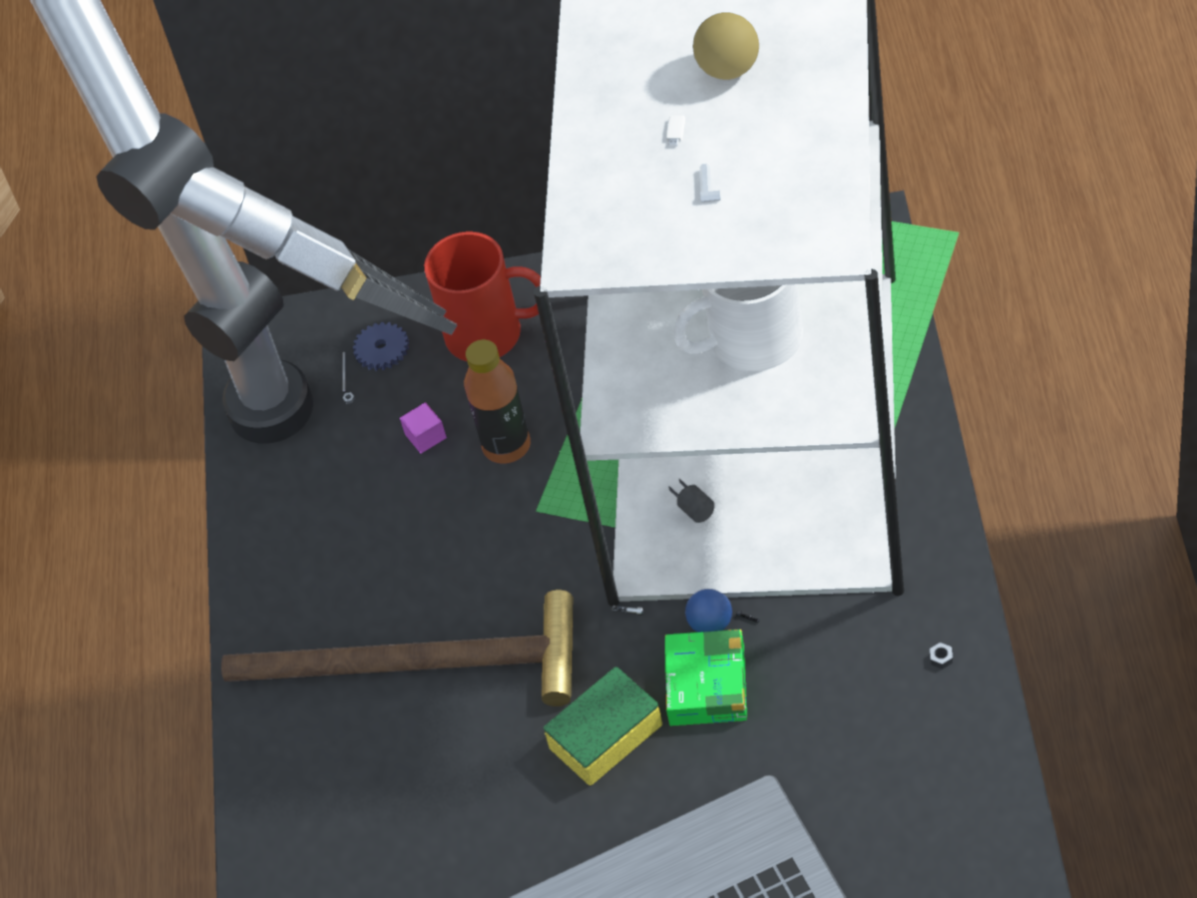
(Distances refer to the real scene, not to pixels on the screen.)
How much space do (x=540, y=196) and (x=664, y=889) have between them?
1115mm

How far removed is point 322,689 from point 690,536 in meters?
0.374

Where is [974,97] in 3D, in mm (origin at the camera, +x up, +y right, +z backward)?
(489, 523, -3847)

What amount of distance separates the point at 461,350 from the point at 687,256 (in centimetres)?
59.0

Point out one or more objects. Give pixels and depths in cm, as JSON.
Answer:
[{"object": "hammer", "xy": [430, 656], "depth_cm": 255.6}, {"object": "nut", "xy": [941, 650], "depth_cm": 250.8}]

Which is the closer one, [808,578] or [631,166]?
[631,166]

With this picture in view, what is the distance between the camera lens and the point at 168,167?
88.70 inches

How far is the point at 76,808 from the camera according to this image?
3355 mm

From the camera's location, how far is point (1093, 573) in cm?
336.0

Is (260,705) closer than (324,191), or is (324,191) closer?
(260,705)

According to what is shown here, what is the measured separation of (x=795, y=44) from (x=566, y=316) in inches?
21.19

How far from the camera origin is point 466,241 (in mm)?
2751

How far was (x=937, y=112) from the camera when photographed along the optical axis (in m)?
3.840

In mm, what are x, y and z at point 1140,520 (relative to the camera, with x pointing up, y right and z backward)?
(-88, 666, -3396)

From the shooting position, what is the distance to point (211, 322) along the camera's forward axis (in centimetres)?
261.5

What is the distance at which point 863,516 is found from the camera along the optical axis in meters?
2.602

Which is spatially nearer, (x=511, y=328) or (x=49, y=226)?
(x=511, y=328)

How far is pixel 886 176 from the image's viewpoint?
8.687 ft
